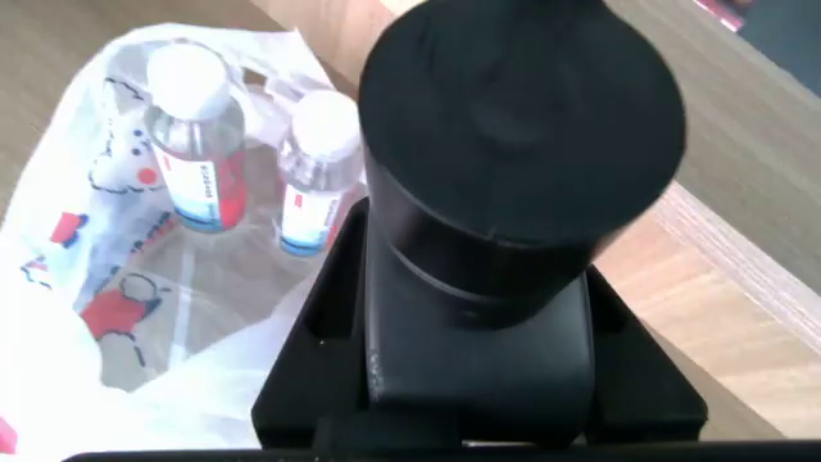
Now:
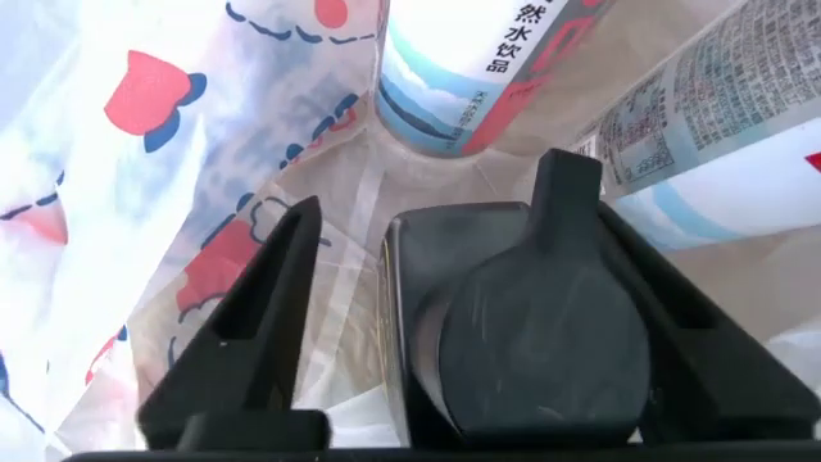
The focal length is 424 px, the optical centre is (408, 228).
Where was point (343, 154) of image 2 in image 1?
[167, 242]
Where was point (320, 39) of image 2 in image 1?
[143, 189]
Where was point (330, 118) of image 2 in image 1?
[156, 225]
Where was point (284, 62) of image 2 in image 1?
[125, 204]
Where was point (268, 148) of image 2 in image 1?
[124, 244]
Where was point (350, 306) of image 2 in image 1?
[185, 318]
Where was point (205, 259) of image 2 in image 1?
[95, 309]
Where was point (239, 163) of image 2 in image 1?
[108, 255]
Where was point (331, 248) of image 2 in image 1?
[169, 291]
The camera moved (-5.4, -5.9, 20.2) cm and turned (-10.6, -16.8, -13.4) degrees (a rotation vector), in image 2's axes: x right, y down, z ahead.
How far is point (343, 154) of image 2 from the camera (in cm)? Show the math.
Same point in image 1: (167, 242)
Lens distortion: small
Corrected for the turn = (167, 242) rotated by (10.6, 16.8, 13.4) degrees = (319, 128)
Parallax in y = 128 − 154 = -26 px
Pixels from centre = 128 − 228 = -100 px
Depth = (focal length × move down − pixels from centre × move ahead) / parallax = (424 × (-5.9) − (-100) × 20.2) / (-26) = (-2501.6 − (-2020)) / (-26) = -481.6 / (-26) = 18.5 cm
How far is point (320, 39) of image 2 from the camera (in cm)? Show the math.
Same point in image 1: (143, 189)
Lens distortion: small
Corrected for the turn = (143, 189) rotated by (10.6, 16.8, 13.4) degrees = (308, 75)
Parallax in y = 75 − 39 = 36 px
Pixels from centre = 75 − 228 = -153 px
Depth = (focal length × move down − pixels from centre × move ahead) / parallax = (424 × (-5.9) − (-153) × 20.2) / 36 = (-2501.6 − (-3090.6)) / 36 = 589 / 36 = 16.4 cm
